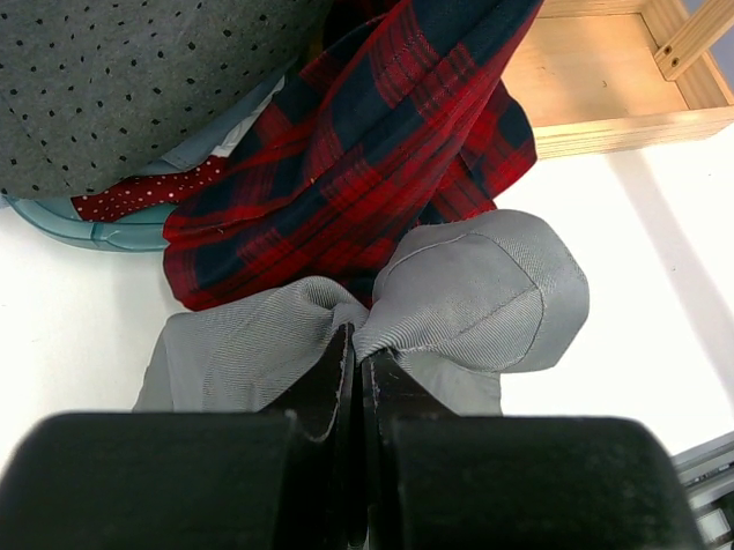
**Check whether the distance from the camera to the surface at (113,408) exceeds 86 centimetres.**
No

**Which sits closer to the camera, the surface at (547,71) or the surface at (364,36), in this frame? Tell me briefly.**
The surface at (364,36) is closer.

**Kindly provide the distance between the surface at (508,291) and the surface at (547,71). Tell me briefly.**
It comes to 56.3 centimetres.

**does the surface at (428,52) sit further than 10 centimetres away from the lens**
Yes

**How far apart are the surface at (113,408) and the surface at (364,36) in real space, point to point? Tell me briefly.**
It comes to 35.8 centimetres.

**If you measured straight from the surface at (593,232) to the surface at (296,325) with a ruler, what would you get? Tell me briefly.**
Somewhere around 48.0 centimetres.

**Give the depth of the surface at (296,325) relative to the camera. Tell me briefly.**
About 16.8 centimetres from the camera.

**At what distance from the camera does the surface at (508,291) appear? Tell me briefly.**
I'd estimate 16.0 centimetres.

